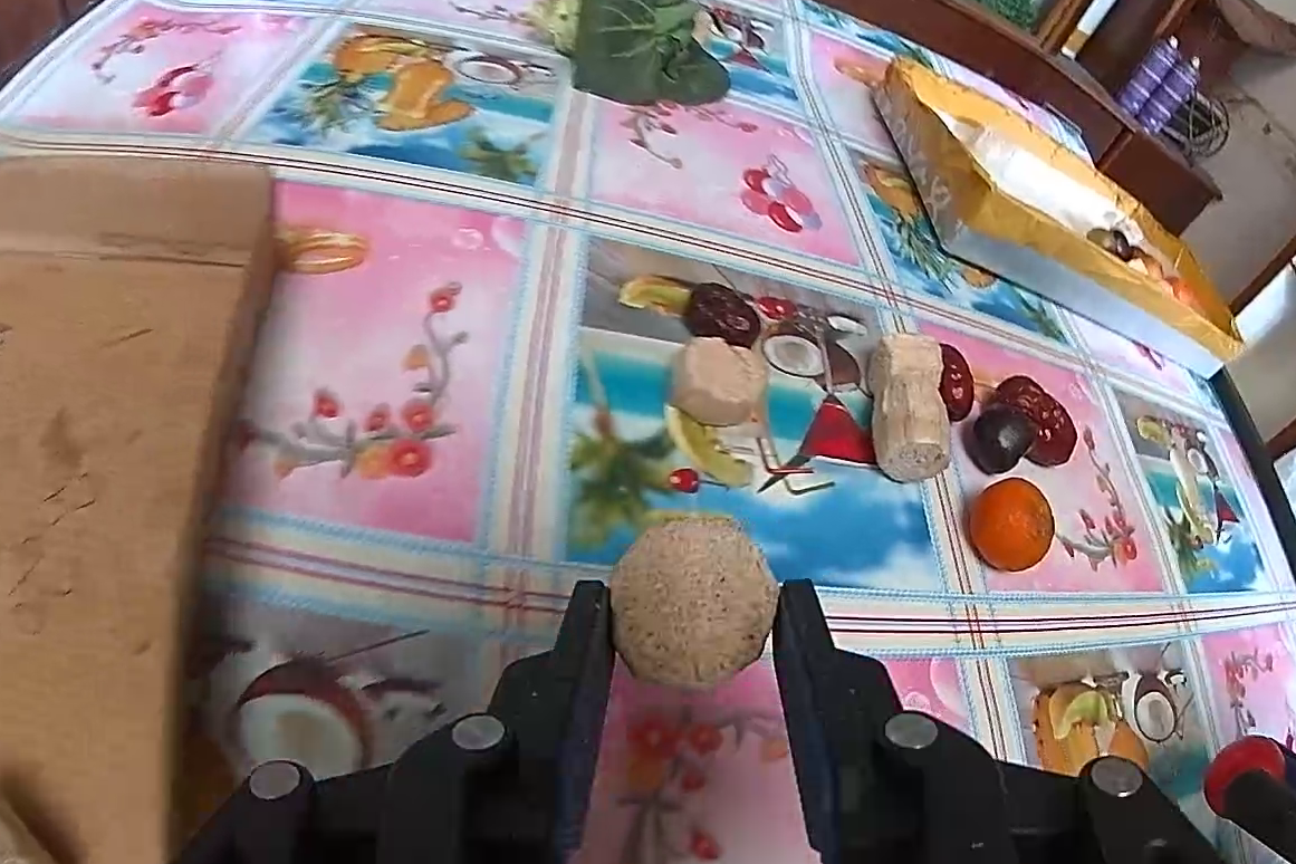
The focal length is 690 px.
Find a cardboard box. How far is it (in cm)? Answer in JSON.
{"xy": [991, 230], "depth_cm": 32.3}
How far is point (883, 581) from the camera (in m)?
0.206
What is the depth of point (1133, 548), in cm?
26.7
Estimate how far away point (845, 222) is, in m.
0.321
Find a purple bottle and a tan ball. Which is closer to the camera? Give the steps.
Purple bottle: at (1159, 58), depth ≈ 110.3 cm
Tan ball: at (694, 593), depth ≈ 11.2 cm
Depths: 11.2 < 110.3
Answer: tan ball
